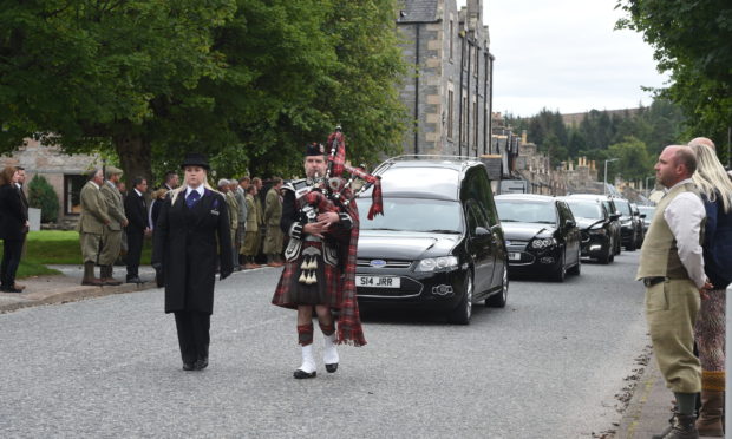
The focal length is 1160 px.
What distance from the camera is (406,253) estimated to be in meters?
13.7

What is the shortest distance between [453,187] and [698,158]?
8.66 m

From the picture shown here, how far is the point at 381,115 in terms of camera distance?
41031 millimetres

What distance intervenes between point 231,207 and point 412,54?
117ft

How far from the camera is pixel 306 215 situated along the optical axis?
9.35 m

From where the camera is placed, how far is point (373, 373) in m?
9.84

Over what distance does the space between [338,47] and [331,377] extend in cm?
3202

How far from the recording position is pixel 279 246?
26.1m

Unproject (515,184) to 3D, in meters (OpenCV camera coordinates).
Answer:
(10.01, -2.34, 77.62)

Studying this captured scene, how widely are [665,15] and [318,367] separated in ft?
39.1

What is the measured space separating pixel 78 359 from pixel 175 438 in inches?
144

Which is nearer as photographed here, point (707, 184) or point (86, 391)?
point (707, 184)

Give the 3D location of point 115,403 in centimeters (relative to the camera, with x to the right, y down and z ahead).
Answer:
(-176, 129, 811)

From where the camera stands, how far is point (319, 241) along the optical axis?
9.41 metres

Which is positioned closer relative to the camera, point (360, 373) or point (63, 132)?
point (360, 373)

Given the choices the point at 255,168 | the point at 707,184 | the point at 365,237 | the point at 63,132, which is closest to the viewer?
the point at 707,184

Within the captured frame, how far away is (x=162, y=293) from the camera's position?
18.0 metres

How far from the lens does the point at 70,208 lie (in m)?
52.6

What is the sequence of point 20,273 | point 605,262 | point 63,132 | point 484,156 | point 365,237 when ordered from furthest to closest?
point 484,156, point 605,262, point 63,132, point 20,273, point 365,237

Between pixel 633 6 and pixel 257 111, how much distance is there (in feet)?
29.8

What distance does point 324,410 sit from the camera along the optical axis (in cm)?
803

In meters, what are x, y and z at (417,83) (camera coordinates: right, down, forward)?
(2.52, -6.70, 56.88)

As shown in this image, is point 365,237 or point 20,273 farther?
point 20,273
